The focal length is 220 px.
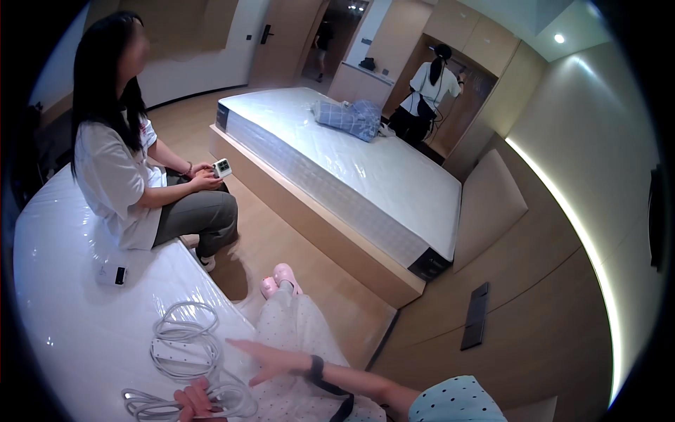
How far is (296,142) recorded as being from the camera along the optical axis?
1217 mm

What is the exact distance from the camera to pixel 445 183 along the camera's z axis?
153.3cm

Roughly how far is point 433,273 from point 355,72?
2.42 meters

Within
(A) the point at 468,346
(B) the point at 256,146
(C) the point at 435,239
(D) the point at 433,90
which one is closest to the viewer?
(A) the point at 468,346

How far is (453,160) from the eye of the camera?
192.9 centimetres

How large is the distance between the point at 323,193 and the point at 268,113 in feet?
2.47

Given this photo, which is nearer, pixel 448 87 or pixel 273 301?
pixel 273 301

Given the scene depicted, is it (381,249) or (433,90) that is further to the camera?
(433,90)

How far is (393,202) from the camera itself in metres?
1.13

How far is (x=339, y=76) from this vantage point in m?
2.33

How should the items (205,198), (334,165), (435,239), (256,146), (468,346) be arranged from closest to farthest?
(468,346)
(205,198)
(435,239)
(334,165)
(256,146)

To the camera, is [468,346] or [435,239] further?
[435,239]

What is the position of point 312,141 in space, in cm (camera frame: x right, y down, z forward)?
(-14.8, -48.1, 127.0)

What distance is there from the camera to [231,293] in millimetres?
1005

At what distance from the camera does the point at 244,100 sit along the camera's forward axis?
1.40 metres

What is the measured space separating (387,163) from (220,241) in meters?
1.11

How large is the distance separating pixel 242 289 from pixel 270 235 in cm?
40.1

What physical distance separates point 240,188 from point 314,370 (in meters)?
1.46

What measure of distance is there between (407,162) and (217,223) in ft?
4.38

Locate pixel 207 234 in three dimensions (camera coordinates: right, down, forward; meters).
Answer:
(-0.493, 0.057, 0.721)

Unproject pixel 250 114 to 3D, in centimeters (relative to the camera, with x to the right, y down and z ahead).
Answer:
(-61.3, -75.0, 132.6)

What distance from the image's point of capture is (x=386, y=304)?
127.8 cm

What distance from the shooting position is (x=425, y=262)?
108.1 cm
